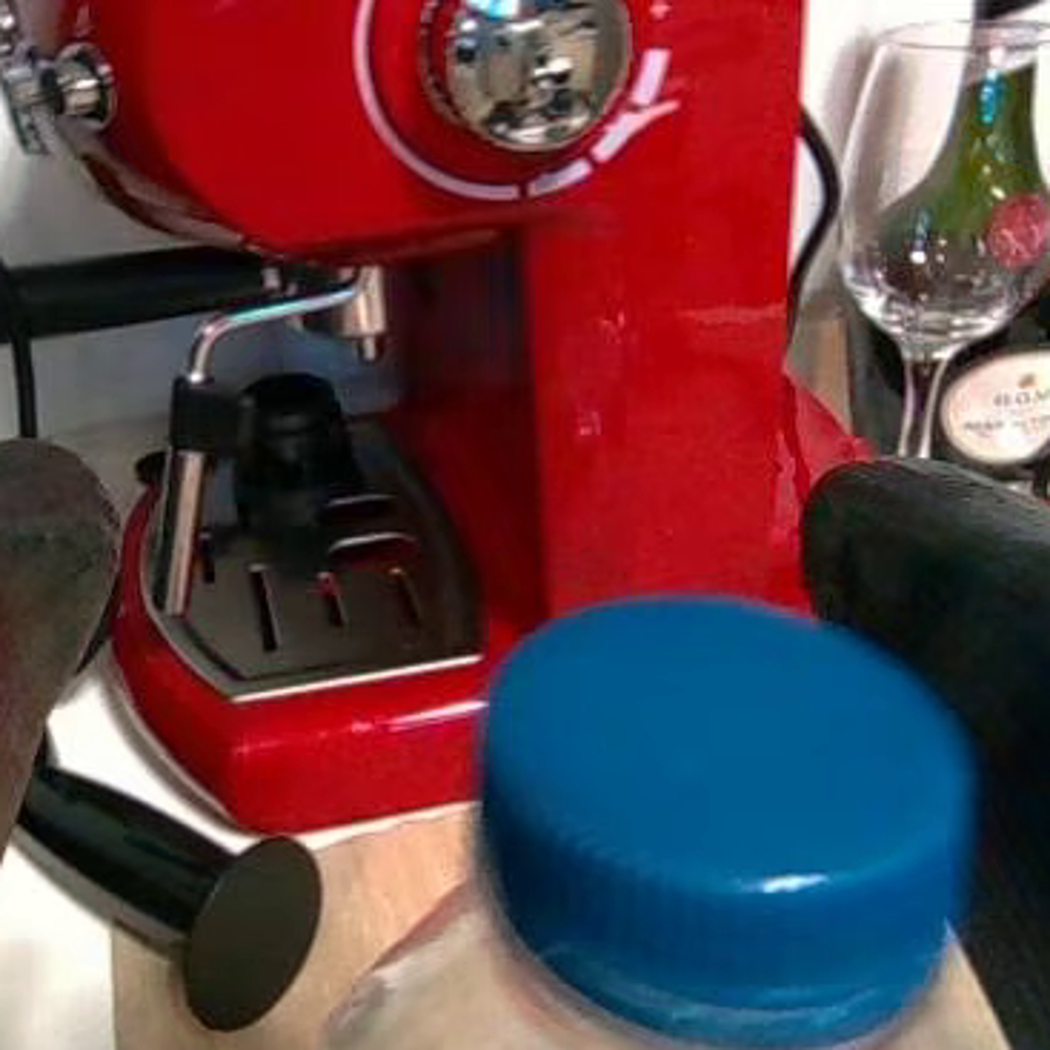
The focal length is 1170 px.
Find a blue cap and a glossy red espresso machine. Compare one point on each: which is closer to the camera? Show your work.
Blue cap: pixel (725, 802), depth ~ 6.8 cm
Glossy red espresso machine: pixel (462, 72), depth ~ 26.5 cm
Compare the depths: 6.8 < 26.5
Answer: blue cap
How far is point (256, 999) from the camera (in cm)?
31.3
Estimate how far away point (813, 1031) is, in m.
0.064
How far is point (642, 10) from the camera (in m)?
0.282
